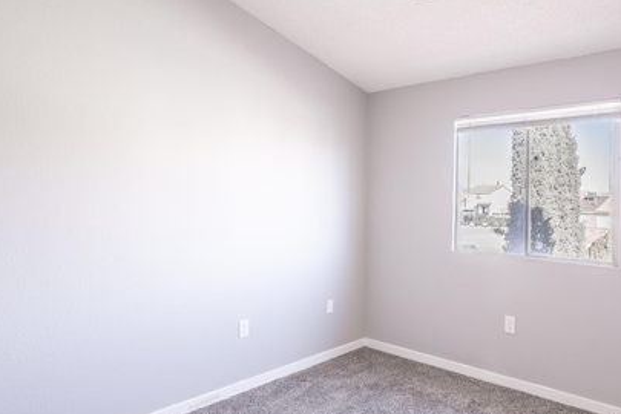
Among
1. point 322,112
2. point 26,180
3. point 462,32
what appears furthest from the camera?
point 322,112

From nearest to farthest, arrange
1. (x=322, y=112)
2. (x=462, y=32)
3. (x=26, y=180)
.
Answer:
1. (x=26, y=180)
2. (x=462, y=32)
3. (x=322, y=112)

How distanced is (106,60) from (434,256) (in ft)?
8.27

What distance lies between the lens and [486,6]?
92.3 inches

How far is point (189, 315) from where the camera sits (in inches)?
110

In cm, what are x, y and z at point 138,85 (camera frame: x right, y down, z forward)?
(-93, -68, 256)

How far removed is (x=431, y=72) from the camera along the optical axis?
127 inches

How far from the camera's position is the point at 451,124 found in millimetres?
3276

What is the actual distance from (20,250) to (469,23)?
104 inches

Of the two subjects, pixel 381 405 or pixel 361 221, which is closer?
pixel 381 405

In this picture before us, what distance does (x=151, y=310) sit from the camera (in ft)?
8.64

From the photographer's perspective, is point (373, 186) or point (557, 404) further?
point (373, 186)

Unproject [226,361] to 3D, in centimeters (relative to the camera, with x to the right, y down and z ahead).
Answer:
(-52, 99, 295)

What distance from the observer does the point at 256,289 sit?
312cm

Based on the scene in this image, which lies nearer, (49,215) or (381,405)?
(49,215)

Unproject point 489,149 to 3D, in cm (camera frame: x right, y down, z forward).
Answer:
(133, -43, 314)

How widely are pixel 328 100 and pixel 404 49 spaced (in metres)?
0.78

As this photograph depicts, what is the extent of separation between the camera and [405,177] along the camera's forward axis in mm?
3578

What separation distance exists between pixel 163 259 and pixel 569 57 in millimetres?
2786

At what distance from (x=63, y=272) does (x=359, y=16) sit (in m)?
2.18

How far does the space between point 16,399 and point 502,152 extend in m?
3.14

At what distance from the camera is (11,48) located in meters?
2.18

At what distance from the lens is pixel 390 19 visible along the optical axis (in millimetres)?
2686
